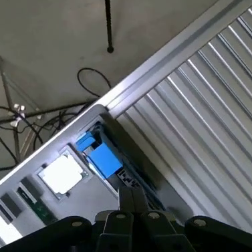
Q1. How wide does the hand have to open to take the disk near <64, 174>? Report lengths in m. Answer in JSON.
A1. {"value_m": 0.051}

Q2. Camera-to-desk near <246, 100> range? Report lengths in m. Answer in JSON.
A2. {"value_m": 0.386}

